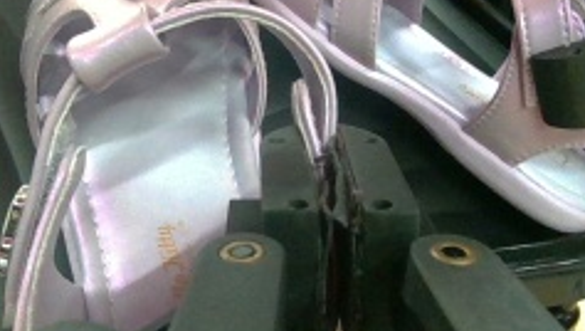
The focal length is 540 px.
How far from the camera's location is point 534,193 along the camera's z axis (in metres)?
0.181

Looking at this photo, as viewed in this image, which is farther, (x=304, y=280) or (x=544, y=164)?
(x=544, y=164)

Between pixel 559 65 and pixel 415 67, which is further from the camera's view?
pixel 415 67

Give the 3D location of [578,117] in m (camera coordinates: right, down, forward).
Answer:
(0.080, -0.013, 0.151)

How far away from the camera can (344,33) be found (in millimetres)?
179

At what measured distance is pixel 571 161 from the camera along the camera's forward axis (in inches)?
7.78

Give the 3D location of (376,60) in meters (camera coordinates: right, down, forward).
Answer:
(0.028, -0.036, 0.184)

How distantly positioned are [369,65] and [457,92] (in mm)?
35

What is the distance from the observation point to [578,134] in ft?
0.537

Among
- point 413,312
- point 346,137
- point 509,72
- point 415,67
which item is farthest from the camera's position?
point 415,67

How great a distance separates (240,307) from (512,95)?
0.440 feet

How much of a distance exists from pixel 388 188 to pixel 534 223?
11.9 centimetres

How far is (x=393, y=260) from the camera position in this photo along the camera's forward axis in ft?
0.276

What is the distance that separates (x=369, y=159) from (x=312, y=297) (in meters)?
0.031

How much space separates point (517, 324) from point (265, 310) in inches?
1.16

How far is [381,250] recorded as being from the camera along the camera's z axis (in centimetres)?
8.4

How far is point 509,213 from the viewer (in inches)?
7.48

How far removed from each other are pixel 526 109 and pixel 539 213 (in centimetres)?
3.8

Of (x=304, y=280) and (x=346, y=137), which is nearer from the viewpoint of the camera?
(x=304, y=280)

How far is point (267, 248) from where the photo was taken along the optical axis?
7.8cm

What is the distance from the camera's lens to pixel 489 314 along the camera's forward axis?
0.064 m

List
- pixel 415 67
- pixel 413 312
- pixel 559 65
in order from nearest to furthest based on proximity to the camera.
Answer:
pixel 413 312 → pixel 559 65 → pixel 415 67

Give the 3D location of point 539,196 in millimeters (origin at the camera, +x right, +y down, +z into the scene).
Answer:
(83, 10, 180)
